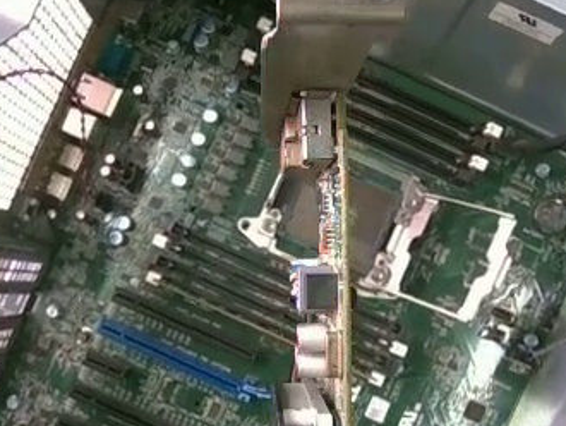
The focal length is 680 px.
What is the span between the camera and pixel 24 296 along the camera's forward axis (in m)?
0.377

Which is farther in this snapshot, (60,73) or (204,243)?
(204,243)

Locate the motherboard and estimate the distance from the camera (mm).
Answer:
[158,213], 397 mm

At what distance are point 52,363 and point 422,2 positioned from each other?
279 mm

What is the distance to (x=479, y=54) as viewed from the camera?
0.350 m

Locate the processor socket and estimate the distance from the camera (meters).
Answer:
[422, 239], 0.392 meters

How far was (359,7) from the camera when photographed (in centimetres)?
13.1

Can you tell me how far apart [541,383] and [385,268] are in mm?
120

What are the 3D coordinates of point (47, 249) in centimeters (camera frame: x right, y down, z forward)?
(-13.5, 2.1, 38.5)

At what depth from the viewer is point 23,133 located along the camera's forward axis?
343 millimetres

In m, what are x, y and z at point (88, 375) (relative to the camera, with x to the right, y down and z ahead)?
(-0.114, 0.095, 0.387)

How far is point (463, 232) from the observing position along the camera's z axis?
1.315 feet

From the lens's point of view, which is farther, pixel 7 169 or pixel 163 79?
pixel 163 79

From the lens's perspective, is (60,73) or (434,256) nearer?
(60,73)

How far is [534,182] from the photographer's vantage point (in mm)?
405

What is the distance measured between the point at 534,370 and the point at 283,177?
7.40 inches

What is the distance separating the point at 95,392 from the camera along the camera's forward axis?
1.259 feet

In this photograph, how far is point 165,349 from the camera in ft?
1.265

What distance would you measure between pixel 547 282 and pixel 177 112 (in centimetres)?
24.0
